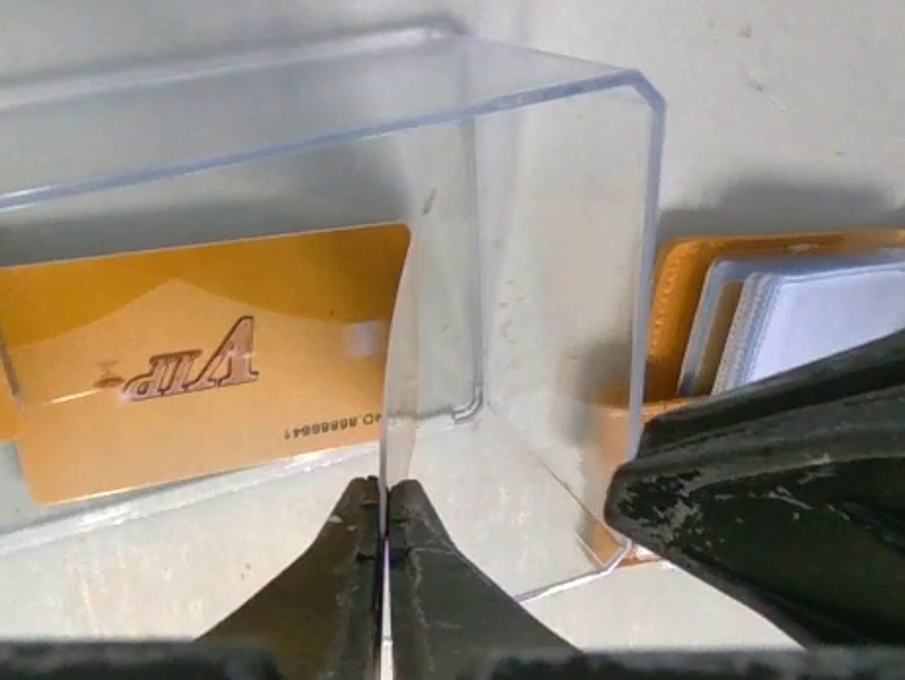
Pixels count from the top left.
Please tell me how long the golden rectangular credit card @ (195,354) is.
(a) 0.7 inches (b) 6.3 inches (c) 3.1 inches (d) 1.5 inches
(c) 3.1 inches
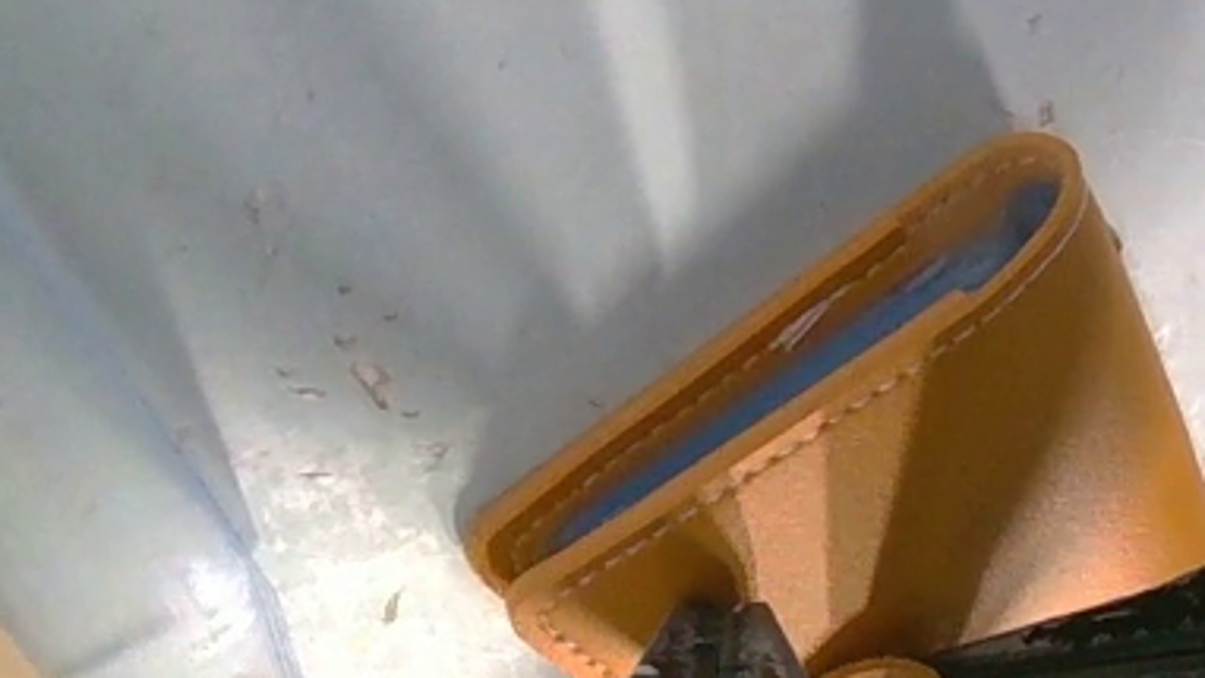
Please tell me how long the card holder is.
(a) 3.0 inches (b) 1.4 inches
(a) 3.0 inches
